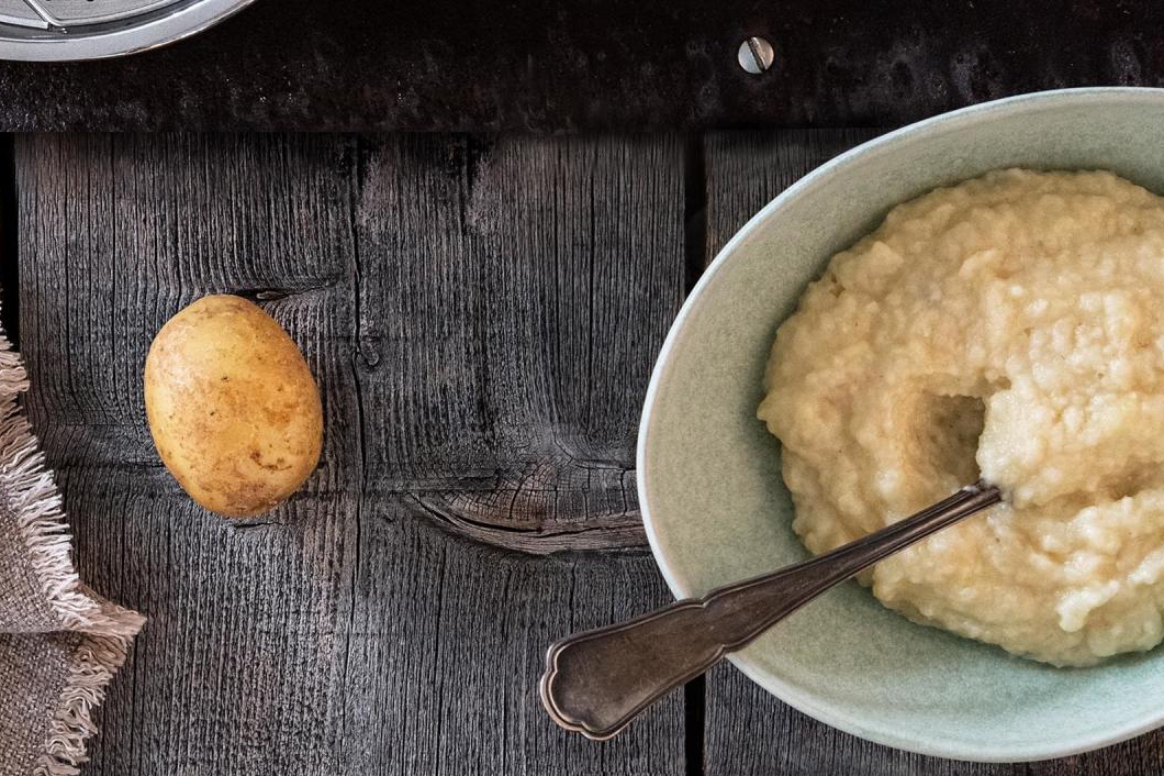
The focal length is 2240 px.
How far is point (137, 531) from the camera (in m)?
0.621
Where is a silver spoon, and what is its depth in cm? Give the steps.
Position in the image: (712, 624)
Edges: (547, 705), (994, 490)
Apparent size = sqrt((994 - 547)^2 + (705 - 490)^2) = 496 px
Actual size: about 12.0 cm
Depth = focal length * actual size / apparent size = 2240 * 12.0 / 496 = 54.2 cm
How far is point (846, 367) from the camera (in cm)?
55.5
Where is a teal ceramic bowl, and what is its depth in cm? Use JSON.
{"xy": [1159, 153], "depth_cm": 55.6}
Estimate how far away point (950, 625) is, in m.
0.566
